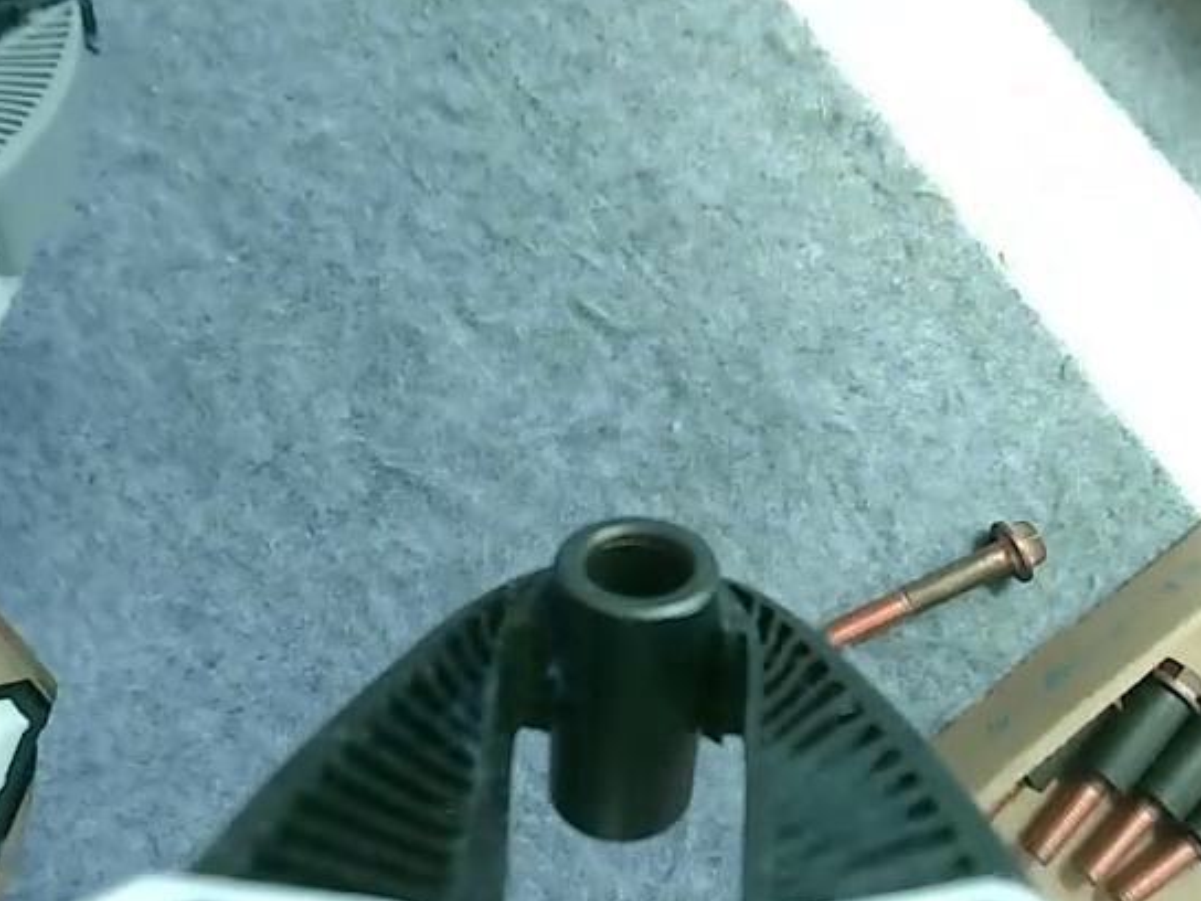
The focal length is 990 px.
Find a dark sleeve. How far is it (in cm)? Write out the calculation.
Location: (628, 716)
Endpoints: (643, 520), (643, 838)
Span in pixels = 838 − 520 = 318 px
Actual span ≈ 4.0 cm
Distance = focal length × actual span ÷ span in pixels = 990 × 4.0 ÷ 318 = 12.5 cm
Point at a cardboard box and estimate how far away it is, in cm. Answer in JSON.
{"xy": [1188, 570], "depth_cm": 30.2}
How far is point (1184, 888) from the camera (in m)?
0.313
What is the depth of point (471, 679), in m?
0.103
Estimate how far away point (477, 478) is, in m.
0.303
